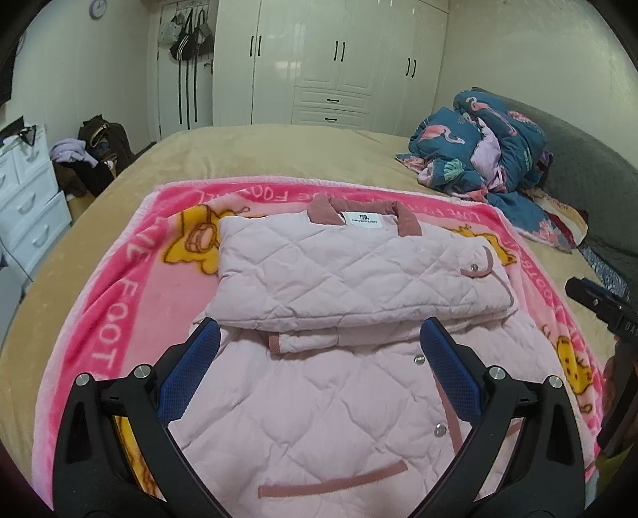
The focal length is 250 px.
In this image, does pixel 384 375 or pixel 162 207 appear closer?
pixel 384 375

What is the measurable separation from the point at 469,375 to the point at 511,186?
1108mm

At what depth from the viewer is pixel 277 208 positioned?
1.744 ft

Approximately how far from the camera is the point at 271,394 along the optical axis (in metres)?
0.22

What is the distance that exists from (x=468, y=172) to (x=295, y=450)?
0.95 m

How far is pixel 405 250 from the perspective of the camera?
0.35 metres

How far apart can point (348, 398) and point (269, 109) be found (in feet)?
8.21

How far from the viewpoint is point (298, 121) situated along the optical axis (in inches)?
88.25

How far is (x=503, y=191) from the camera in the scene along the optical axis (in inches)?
31.20

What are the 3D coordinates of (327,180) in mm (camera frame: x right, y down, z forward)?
(28, -228, 743)

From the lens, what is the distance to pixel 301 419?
20.1 centimetres

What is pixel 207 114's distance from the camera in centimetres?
241.4

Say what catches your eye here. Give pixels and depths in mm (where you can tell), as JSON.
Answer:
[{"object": "grey headboard", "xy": [590, 159]}, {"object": "tan cover", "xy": [259, 148], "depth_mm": 956}, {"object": "pink cartoon blanket", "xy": [132, 279], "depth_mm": 321}, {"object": "crumpled blue flamingo quilt", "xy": [479, 148], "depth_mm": 793}, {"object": "pale pink quilted jacket", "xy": [343, 279], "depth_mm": 293}]

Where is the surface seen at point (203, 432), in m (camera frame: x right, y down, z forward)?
(-0.109, 0.170, 0.167)

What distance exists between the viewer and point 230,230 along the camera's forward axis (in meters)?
0.35

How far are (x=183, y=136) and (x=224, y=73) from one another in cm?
126.1

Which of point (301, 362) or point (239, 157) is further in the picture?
point (239, 157)
